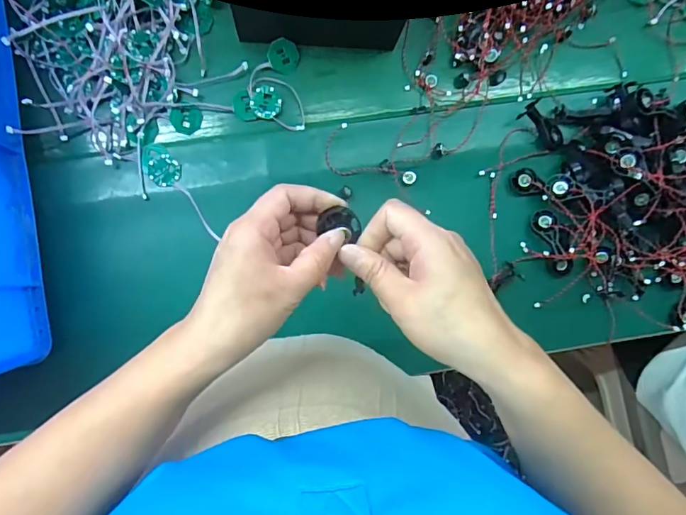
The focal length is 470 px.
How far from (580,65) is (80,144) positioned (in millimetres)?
596

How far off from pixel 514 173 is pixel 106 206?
471 mm

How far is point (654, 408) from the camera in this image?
2.487 ft

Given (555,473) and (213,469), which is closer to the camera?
(213,469)

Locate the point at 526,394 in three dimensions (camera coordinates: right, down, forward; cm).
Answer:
(9.9, 7.4, 25.8)

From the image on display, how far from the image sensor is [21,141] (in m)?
0.480

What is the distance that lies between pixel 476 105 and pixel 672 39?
0.843 ft

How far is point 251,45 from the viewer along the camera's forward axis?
54.3cm

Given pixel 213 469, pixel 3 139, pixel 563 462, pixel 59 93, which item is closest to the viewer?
pixel 213 469

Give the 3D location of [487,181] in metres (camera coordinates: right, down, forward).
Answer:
(0.166, -0.088, 0.549)

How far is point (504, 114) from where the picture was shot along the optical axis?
1.822 feet

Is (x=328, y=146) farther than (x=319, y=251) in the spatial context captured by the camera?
Yes

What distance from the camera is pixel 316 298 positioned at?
1.877ft

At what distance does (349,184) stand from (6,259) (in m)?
0.362

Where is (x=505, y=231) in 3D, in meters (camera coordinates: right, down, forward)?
(0.187, -0.030, 0.549)

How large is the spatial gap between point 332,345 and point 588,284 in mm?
354

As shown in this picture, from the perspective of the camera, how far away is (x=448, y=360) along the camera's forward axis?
264 millimetres

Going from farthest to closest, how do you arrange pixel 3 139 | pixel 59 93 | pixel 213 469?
1. pixel 59 93
2. pixel 3 139
3. pixel 213 469

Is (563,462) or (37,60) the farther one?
(37,60)

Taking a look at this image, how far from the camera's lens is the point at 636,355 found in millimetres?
805

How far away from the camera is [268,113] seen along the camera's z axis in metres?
0.526

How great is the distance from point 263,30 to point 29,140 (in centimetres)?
29.4

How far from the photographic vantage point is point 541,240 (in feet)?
1.798
